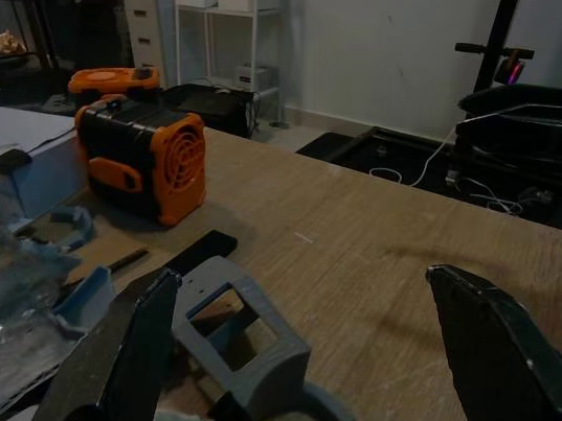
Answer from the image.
Point to a grey printed bracket, then give the depth in centimetres. -> (248, 342), 24.8cm
